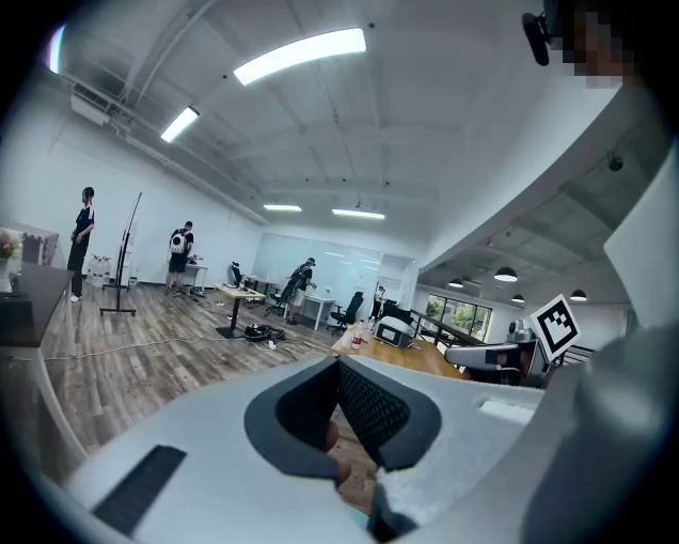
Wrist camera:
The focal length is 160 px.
**Camera distance of the spot at (330, 131)?**
Approximately 2.38 meters

**How long would a straight line from the spot at (235, 311) to the spot at (330, 131) be?**
Approximately 3.48 meters

**Where along the depth axis is the spot at (279, 201), counting from the camera?**
Approximately 5.16 meters

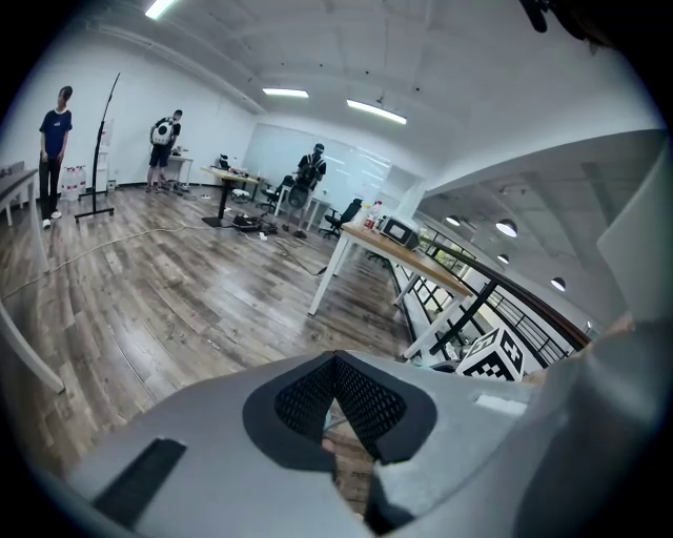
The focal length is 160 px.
**Camera distance of the spot at (324, 184)?**
Approximately 3.92 meters

**How long would a straight line from the spot at (292, 159) to the spot at (227, 177) be?**
Approximately 3.12 meters

**Where along the depth axis is the spot at (194, 201), counting from the camera?**
Approximately 2.30 meters

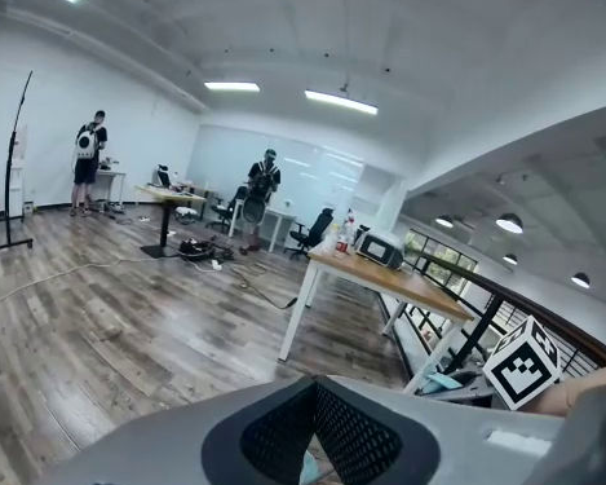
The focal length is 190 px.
**Camera distance of the spot at (349, 282)?**
Approximately 3.43 meters

**How long would a straight line from the spot at (270, 109) to the spot at (478, 393) be?**
Approximately 5.47 meters

**Where along the depth axis is the spot at (253, 115), counting from the camera?**
Approximately 4.45 meters

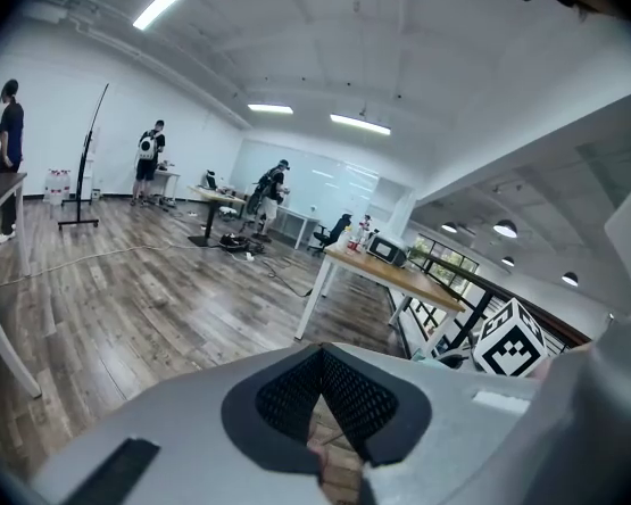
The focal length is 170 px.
**Camera distance of the spot at (306, 316)?**
Approximately 1.22 meters

**How long would a straight line from the spot at (322, 282) to the spot at (306, 316) be?**
Approximately 0.30 meters

**Where along the depth axis is the spot at (366, 253), counting from the camera?**
Approximately 1.54 meters

